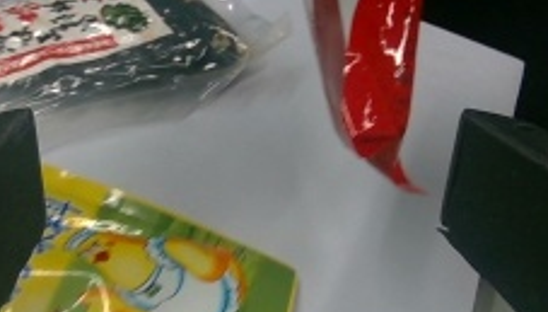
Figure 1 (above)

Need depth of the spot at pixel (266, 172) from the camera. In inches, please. Somewhere near 11.8 inches.
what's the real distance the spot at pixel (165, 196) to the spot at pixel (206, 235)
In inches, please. roughly 1.5 inches
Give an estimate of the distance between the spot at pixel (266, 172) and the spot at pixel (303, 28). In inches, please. Roughly 6.7 inches in a straight line.
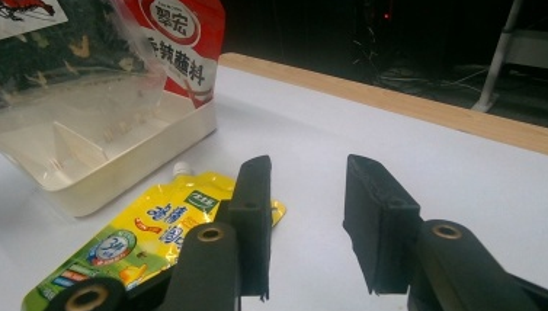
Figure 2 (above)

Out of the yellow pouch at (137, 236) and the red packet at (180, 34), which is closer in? Pretty sure it's the yellow pouch.
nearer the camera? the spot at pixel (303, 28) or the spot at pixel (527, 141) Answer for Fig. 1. It's the spot at pixel (527, 141).
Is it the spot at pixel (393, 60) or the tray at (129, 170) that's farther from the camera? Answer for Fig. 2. The spot at pixel (393, 60), it's more distant.
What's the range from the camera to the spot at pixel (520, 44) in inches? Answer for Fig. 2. Approximately 52.0 inches.
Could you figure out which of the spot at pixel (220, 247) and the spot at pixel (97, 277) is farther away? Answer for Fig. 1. That would be the spot at pixel (220, 247).
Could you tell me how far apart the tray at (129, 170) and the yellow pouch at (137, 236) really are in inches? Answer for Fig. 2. Around 3.6 inches, point to point.
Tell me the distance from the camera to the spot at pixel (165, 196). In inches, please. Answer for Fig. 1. Looks like 10.6 inches.
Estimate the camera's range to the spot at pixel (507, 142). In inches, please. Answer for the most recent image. Depth: 14.9 inches.
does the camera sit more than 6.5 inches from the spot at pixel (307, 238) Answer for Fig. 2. Yes.
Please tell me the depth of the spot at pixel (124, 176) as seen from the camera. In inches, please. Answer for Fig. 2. The depth is 14.0 inches.
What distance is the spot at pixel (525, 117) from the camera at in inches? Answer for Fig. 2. About 56.2 inches from the camera.
